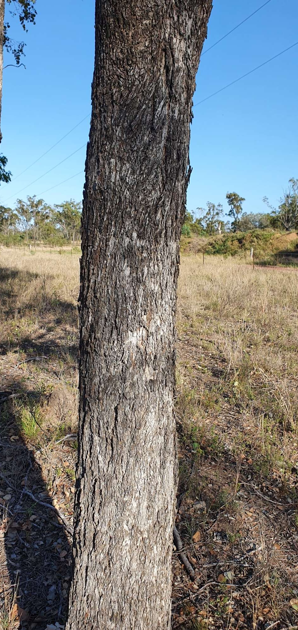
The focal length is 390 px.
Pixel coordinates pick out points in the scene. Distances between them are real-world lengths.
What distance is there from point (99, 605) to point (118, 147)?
185cm

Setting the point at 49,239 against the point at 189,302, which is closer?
the point at 189,302

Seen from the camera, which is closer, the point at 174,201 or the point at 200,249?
the point at 174,201

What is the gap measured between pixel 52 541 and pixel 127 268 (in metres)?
1.96

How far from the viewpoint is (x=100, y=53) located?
1.50m

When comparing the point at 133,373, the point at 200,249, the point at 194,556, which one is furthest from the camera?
the point at 200,249

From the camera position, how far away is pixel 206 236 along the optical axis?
1733 inches

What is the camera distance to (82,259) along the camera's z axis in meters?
1.61

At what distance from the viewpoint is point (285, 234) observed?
3035 centimetres

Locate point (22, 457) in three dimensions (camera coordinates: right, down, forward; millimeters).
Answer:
(-1028, 1152, 3178)

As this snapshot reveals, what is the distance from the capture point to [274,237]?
102ft

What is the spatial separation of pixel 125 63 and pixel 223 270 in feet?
41.7

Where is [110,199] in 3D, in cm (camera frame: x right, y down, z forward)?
(-15, -44, 150)

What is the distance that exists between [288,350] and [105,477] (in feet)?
15.4

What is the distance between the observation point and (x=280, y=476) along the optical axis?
10.0ft

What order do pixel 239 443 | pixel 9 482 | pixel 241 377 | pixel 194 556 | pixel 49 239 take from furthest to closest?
1. pixel 49 239
2. pixel 241 377
3. pixel 239 443
4. pixel 9 482
5. pixel 194 556

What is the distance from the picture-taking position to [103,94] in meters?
1.50

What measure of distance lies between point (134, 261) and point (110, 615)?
57.7 inches

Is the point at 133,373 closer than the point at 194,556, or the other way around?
the point at 133,373

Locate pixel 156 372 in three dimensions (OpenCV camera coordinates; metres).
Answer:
(0.03, 0.23, 1.59)

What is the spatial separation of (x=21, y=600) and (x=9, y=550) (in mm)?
346

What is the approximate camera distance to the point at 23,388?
437 centimetres

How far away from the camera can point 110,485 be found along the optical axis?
5.20 ft
